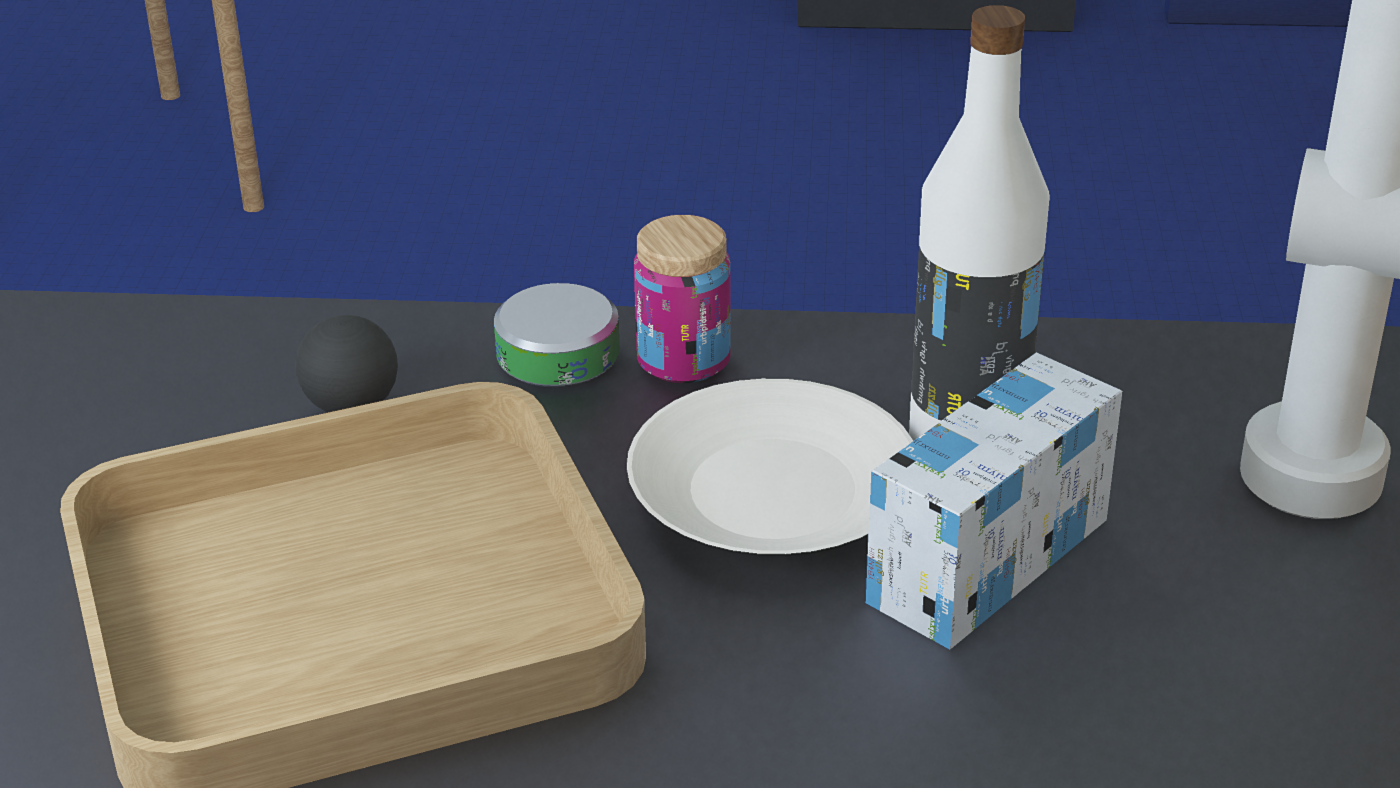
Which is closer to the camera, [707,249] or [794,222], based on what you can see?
[707,249]

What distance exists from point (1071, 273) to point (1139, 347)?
50.82 inches

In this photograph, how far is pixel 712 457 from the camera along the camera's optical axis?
4.534 feet

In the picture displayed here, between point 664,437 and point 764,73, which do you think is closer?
point 664,437

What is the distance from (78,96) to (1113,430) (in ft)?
7.528

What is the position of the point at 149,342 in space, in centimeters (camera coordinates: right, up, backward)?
(-38.6, 3.6, -150.7)

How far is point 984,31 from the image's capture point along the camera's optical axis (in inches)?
47.98

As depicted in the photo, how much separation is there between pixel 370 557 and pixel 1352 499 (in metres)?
0.600

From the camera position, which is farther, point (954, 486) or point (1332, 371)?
point (1332, 371)

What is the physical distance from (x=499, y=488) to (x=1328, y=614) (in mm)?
509

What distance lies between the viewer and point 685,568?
129.7 centimetres

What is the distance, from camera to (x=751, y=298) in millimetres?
2721

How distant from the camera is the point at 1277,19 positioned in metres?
3.343

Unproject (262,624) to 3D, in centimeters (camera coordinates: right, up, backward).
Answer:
(-25.5, -13.4, -125.5)

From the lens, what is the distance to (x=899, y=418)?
142.2 cm

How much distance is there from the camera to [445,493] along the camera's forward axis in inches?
53.37

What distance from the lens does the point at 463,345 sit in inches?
59.03
